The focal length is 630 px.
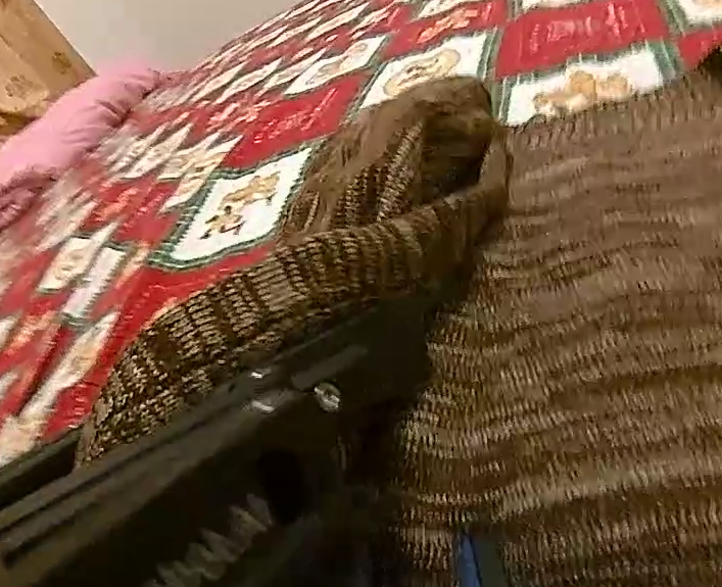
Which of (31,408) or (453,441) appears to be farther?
(31,408)

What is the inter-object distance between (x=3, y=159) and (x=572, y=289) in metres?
1.417

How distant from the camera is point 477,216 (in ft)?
0.515

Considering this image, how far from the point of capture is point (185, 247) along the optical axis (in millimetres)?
350

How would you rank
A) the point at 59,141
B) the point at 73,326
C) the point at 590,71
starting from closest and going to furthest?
the point at 590,71 → the point at 73,326 → the point at 59,141

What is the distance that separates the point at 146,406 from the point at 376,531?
50mm

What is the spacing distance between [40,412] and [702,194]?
32.5 cm

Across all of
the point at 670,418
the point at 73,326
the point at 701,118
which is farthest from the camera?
the point at 73,326

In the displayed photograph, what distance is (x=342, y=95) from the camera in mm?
401

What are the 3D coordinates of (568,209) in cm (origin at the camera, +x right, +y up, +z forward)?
(5.3, 2.3, 15.5)

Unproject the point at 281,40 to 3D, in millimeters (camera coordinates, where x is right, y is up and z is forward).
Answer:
(-114, 357, 826)

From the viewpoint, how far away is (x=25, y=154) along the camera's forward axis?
3.838ft

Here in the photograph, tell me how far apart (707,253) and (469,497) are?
71 mm

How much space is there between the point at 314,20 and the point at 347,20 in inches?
7.93

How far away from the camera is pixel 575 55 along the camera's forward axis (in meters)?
0.286

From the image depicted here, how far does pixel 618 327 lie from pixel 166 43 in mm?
2153

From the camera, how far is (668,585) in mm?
80

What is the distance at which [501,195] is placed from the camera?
0.555 ft

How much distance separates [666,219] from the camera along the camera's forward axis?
0.133 meters

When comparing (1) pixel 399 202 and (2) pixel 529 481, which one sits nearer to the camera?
(2) pixel 529 481

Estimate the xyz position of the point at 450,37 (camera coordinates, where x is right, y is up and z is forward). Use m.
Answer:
(0.057, 0.175, 0.398)

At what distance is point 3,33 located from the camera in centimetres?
162.5

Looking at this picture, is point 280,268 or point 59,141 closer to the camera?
point 280,268
